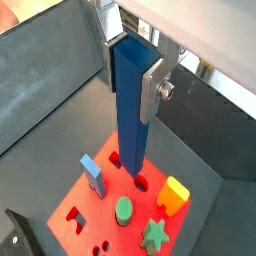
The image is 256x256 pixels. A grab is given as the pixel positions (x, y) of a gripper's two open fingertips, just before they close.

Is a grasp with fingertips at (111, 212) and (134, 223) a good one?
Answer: Yes

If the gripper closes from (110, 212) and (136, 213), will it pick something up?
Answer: Yes

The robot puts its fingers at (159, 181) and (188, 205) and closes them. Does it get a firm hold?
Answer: Yes

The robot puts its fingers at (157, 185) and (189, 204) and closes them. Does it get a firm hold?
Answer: Yes

